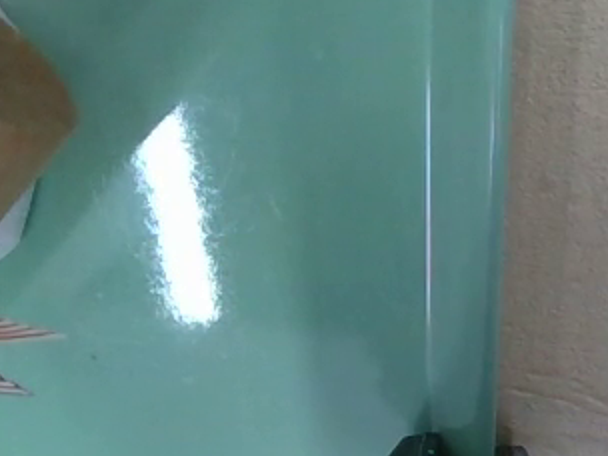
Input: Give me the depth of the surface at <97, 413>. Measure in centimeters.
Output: Around 15.8 cm
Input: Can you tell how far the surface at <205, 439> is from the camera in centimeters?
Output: Around 15.5 cm
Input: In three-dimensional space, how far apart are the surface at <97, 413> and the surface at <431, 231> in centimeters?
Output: Around 6.8 cm
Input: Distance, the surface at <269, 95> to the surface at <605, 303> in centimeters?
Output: Around 6.0 cm
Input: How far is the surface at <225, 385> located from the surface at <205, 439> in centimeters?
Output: Around 1.2 cm
